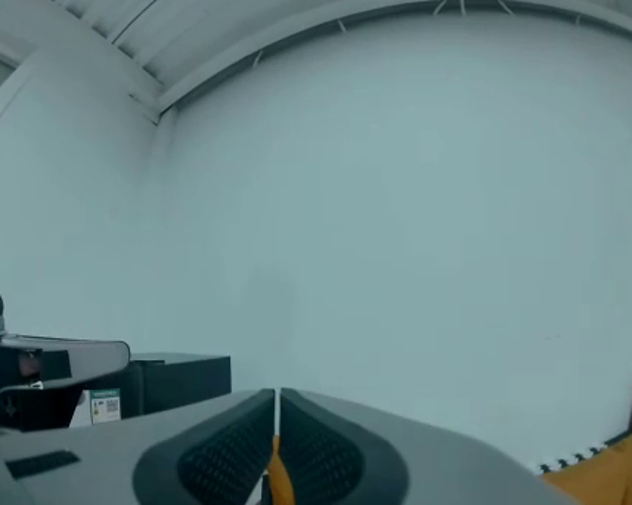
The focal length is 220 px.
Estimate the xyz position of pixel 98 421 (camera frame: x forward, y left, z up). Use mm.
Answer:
(232, 416, -326)

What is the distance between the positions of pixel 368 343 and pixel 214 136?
4.114 feet

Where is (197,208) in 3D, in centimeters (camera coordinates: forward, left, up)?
(97.0, 55.8, 22.2)

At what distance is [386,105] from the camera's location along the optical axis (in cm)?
83.7

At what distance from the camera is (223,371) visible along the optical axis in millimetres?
644

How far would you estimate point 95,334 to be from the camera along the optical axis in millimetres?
691

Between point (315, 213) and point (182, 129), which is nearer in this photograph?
point (315, 213)

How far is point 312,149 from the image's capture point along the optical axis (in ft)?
2.843

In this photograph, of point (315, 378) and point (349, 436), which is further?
point (315, 378)

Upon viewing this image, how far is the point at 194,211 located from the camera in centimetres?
97.0

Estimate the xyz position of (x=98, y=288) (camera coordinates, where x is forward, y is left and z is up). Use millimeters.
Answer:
(764, 1048, -148)

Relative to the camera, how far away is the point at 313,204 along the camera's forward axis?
0.787m

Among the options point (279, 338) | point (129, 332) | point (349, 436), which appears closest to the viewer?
point (349, 436)

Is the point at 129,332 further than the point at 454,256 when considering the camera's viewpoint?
Yes

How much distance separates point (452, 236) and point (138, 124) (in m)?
1.870

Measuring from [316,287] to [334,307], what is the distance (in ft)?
0.281

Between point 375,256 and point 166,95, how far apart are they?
5.790ft

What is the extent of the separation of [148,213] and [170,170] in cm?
30.5

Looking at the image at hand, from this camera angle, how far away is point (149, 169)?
46.21 inches

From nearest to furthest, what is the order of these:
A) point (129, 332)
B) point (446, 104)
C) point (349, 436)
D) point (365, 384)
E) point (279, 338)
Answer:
1. point (349, 436)
2. point (365, 384)
3. point (279, 338)
4. point (446, 104)
5. point (129, 332)

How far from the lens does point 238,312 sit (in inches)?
29.20

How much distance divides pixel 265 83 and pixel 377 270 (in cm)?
121.7

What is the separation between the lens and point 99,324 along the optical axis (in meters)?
0.727
